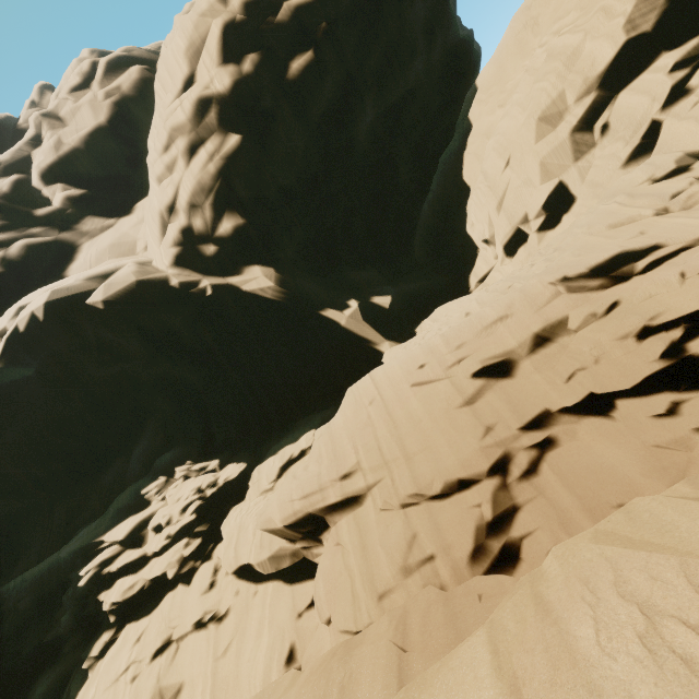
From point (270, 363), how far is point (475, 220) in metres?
13.4

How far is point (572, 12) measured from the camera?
42.8ft

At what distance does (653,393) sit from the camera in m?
7.88

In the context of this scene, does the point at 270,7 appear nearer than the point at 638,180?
No

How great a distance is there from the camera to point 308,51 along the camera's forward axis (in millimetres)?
21797

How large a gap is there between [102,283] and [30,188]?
24806 millimetres

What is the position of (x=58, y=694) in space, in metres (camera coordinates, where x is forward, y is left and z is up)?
(13.72, 11.43, -13.53)

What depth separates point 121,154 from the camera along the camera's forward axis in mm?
34688

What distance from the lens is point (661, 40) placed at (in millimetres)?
11133

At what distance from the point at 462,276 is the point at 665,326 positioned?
12.5m

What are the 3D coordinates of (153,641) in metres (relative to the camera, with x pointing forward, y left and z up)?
(12.46, 6.99, -10.42)

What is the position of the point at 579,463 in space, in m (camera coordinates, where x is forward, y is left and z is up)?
(8.32, -5.47, -2.72)

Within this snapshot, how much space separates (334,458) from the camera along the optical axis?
39.4 feet

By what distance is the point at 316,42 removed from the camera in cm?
2198

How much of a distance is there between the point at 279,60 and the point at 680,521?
2922 cm

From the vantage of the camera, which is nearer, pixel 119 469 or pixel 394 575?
pixel 394 575

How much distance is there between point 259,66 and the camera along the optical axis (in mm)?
22625

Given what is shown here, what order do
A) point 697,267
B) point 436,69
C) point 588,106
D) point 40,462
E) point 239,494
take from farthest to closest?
1. point 436,69
2. point 40,462
3. point 239,494
4. point 588,106
5. point 697,267

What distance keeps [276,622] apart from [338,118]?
26713 millimetres

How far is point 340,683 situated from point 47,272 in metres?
36.9

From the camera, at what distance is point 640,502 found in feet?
8.96

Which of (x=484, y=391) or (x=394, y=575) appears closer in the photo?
(x=394, y=575)

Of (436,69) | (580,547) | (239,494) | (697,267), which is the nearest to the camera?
(580,547)
